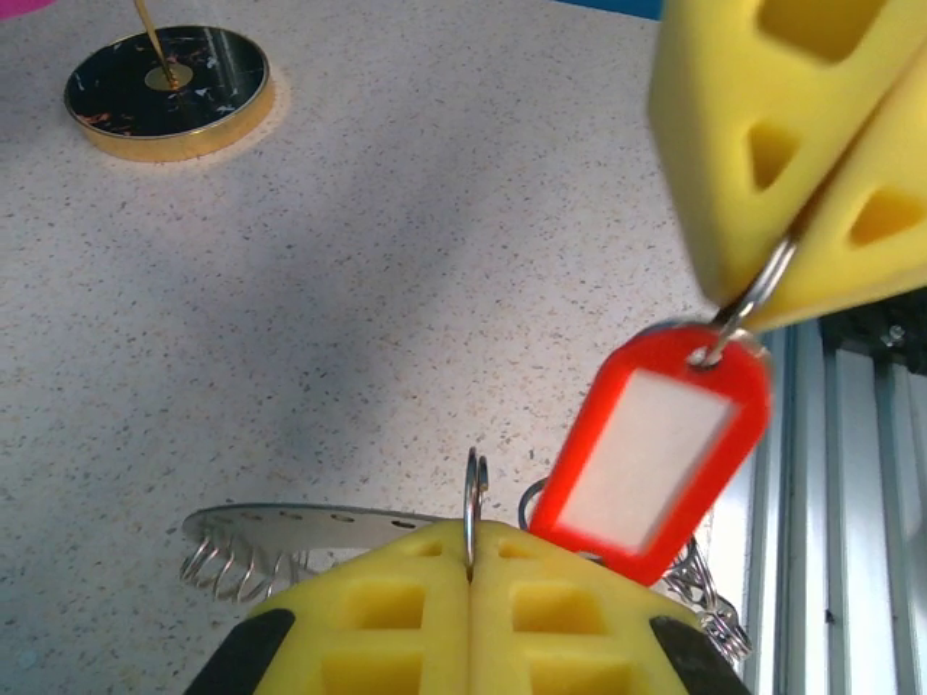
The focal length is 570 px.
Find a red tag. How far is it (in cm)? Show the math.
Pixel: (664, 430)
Edge pixels: (582, 408), (729, 477)
Apparent span = √((729 − 582)² + (477 − 408)²) = 162 px
Physical span ≈ 2.0 cm
Distance from the camera = focal length × physical span ÷ apparent span = 570 × 2.0 ÷ 162 = 7.0 cm
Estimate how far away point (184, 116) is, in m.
0.417
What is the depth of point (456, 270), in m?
0.369
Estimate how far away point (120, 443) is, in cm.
29.8
